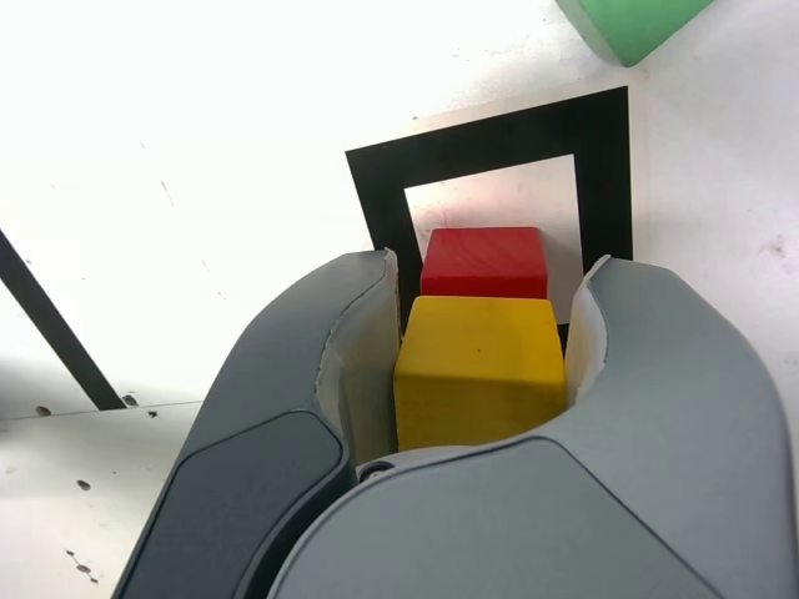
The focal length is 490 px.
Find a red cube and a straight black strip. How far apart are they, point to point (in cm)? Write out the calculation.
Red cube: at (472, 262), depth ≈ 16.2 cm
Straight black strip: at (20, 281), depth ≈ 23.7 cm
Gap across the image ≈ 21.0 cm
Depth gap = 23.7 − 16.2 = 7.5 cm
Total distance = √(gap across the image² + depth gap²) = √(21.0² + 7.5²) = 22.3 cm
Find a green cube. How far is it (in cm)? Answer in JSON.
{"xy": [622, 30], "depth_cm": 11.4}
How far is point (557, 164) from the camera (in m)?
0.17
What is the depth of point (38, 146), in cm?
19.8
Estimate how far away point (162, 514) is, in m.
0.06
